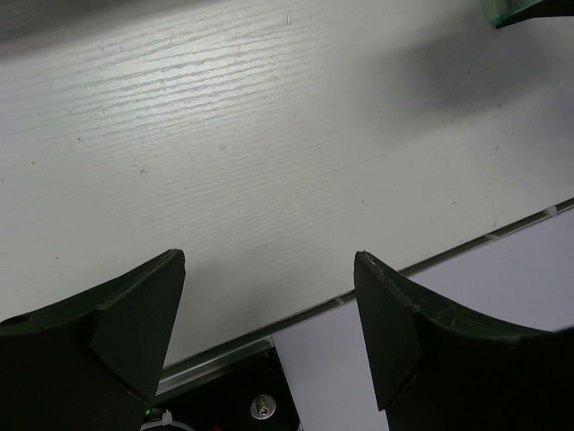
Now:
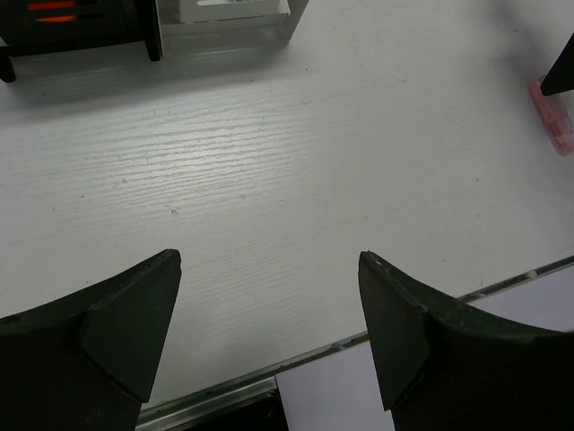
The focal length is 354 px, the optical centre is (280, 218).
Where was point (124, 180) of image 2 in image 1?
[79, 140]
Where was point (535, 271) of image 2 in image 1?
[556, 207]
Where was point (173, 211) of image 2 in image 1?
[142, 171]
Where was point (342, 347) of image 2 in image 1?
[340, 301]
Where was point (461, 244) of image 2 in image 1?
[474, 184]
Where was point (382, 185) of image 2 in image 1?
[386, 121]
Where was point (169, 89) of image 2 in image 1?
[117, 16]
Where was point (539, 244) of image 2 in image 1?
[564, 177]
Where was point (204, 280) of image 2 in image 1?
[187, 245]
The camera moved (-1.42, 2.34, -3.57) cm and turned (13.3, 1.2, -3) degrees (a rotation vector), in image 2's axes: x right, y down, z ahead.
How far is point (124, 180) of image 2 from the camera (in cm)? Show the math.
Match in image 1: (79, 140)
Lens distortion: small
With the camera's turn undone = (79, 140) rotated by (-13.3, -1.2, 3) degrees = (77, 213)
Shift in x = 77 - 124 = -47 px
Pixels from centre = 77 - 280 = -203 px
Depth = (focal length * move right - pixels from centre * move ahead) / shift = (354 * (-1.42) - (-203) * (-3.57)) / (-47) = (-502.68 - 724.71) / (-47) = -1227.39 / (-47) = 26.1 cm
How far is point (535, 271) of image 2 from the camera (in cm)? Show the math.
Match in image 1: (556, 207)
Lens distortion: small
With the camera's turn undone = (556, 207) rotated by (-13.3, -1.2, 3) degrees = (549, 304)
Shift in y = 304 - 271 = 33 px
Pixels from centre = 304 - 218 = 86 px
Depth = (focal length * move down - pixels from centre * move ahead) / shift = (354 * 2.34 - 86 * (-3.57)) / 33 = (828.36 - (-307.02)) / 33 = 1135.38 / 33 = 34.4 cm
